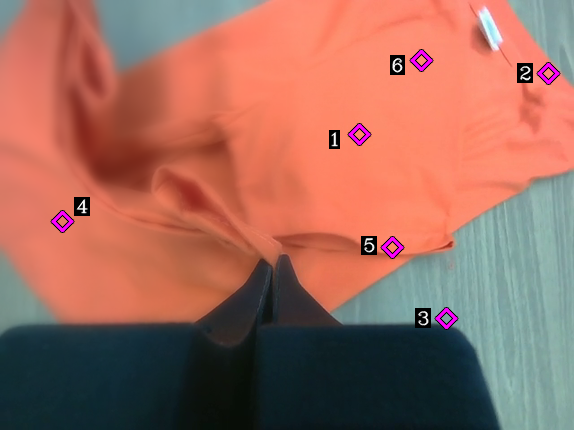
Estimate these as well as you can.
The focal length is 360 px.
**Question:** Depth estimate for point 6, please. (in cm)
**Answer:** 27.9

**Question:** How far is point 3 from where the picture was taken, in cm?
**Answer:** 26.3

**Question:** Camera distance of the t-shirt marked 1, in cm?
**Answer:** 27.1

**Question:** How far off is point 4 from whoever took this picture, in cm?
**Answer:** 23.3

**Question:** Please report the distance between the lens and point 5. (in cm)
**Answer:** 26.2

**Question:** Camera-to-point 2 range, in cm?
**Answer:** 28.5

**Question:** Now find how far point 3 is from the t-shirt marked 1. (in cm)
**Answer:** 15.3

